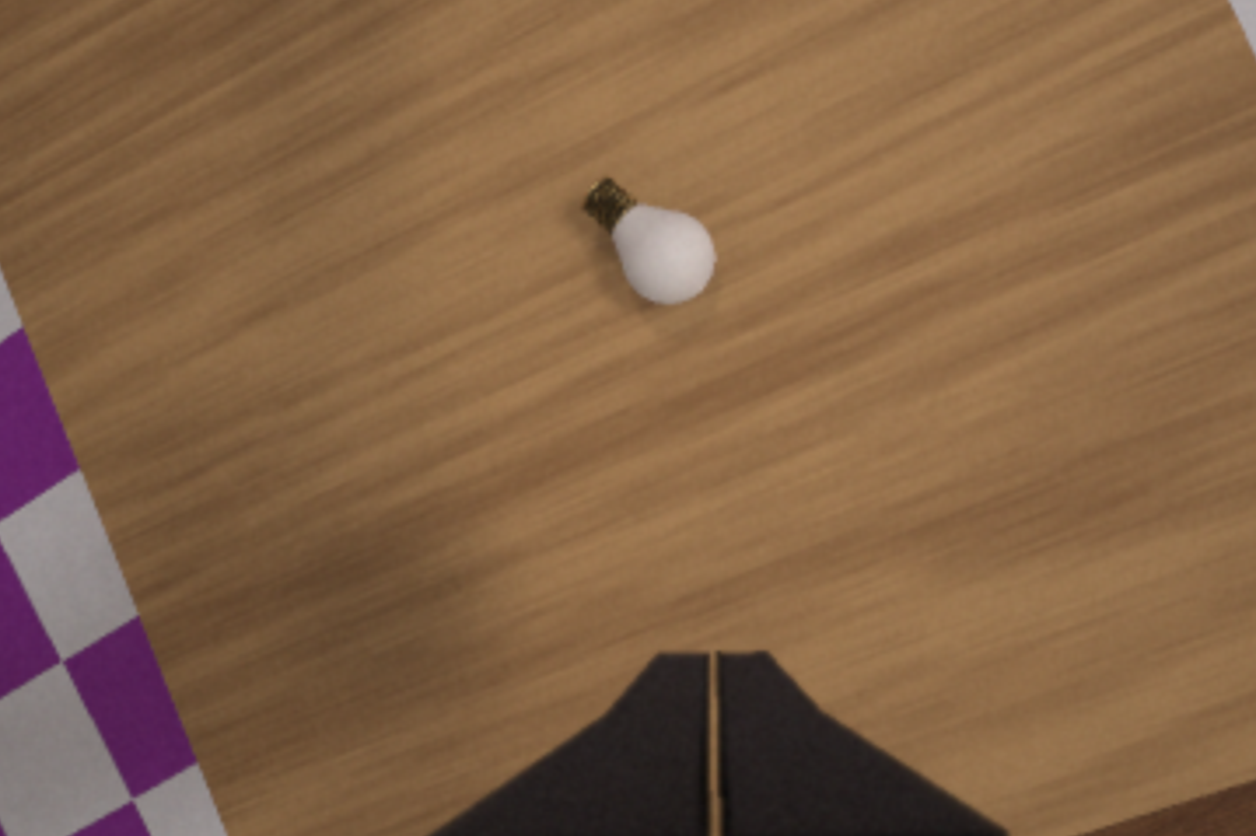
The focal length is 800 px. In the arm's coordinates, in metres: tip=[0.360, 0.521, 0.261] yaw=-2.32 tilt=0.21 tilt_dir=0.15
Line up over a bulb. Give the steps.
Bulb: at (652, 243)
Spot straight below the gripper: (795, 454)
Error right in the picture ≈ -0.039 m
Error up in the picture ≈ 0.066 m
Picture right, in the arm's axes = (cos(yaw), sin(yaw)) = (cos(-2.32), sin(-2.32)) = (-0.681, -0.732)
Picture up, in the arm's axes = (-sin(yaw), cos(yaw)) = (0.732, -0.681)
Move = error right × picture right + error up × picture up = -0.039 × (-0.681, -0.732) + 0.066 × (0.732, -0.681) = (0.075, -0.016) m
Goal = tip + move = (0.360, 0.521) + (0.075, -0.016) = (0.435, 0.505) m
Distance to move = √(0.075² + (-0.016)²) = 0.077 m
Lined up before moving (within 0.02 m)? 0.077 ≥ 0.02, so no
